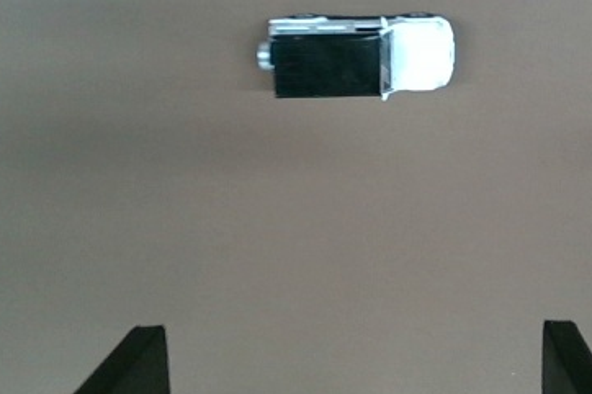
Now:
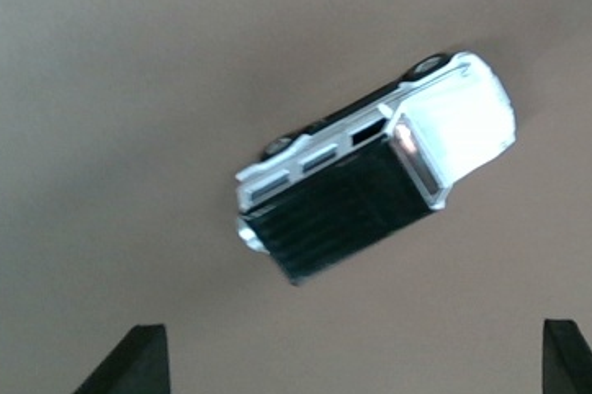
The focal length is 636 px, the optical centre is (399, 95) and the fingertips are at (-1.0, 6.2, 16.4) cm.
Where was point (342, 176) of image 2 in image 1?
[341, 44]
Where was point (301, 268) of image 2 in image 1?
[287, 89]
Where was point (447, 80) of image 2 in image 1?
[426, 25]
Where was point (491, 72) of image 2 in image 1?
[453, 38]
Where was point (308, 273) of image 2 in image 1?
[289, 95]
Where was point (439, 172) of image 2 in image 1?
[393, 77]
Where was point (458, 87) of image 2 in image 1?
[431, 32]
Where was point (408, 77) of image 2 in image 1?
[403, 15]
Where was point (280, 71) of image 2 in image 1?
out of view
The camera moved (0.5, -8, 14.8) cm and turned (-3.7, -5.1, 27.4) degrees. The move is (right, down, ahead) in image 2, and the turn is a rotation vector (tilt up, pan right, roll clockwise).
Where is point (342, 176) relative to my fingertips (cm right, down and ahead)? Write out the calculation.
In image 1: (341, 44)
Lens distortion: small
With the camera's turn undone = (341, 44) rotated by (3.7, 5.1, -27.4) degrees = (369, 24)
Parallax in y = 24 - 176 = -152 px
Pixels from centre = 24 - 95 = -71 px
Depth = (focal length × move down - pixels from centre × move ahead) / parallax = (636 × (-8) - (-71) × 14.8) / (-152) = (-5088 - (-1050.8)) / (-152) = -4037.2 / (-152) = 26.6 cm
Right of the camera = (x - centre x) × depth / focal length = (342 - 399) × 26.6 / 636 = -2.4 cm
Down from the camera = (y - centre y) × depth / focal length = (176 - 95) × 26.6 / 636 = 3.4 cm
Offset = (right, down, depth) - fingertips = (-2.4, 3.4, 26.6) - (-1.0, 6.2, 16.4) = (-1.4, -2.8, 10.2) cm
Is that point where the fingertips would close? no
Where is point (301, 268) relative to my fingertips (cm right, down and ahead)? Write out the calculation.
In image 1: (287, 89)
Lens distortion: small
With the camera's turn undone = (287, 89) rotated by (3.7, 5.1, -27.4) degrees = (343, 88)
Parallax in y = 88 - 268 = -180 px
Pixels from centre = 88 - 95 = -7 px
Depth = (focal length × move down - pixels from centre × move ahead) / parallax = (636 × (-8) - (-7) × 14.8) / (-180) = (-5088 - (-103.6)) / (-180) = -4984.4 / (-180) = 27.7 cm
Right of the camera = (x - centre x) × depth / focal length = (301 - 399) × 27.7 / 636 = -4.3 cm
Down from the camera = (y - centre y) × depth / focal length = (268 - 95) × 27.7 / 636 = 7.5 cm
Offset = (right, down, depth) - fingertips = (-4.3, 7.5, 27.7) - (-1.0, 6.2, 16.4) = (-3.3, 1.3, 11.3) cm
Is that point where the fingertips would close? no
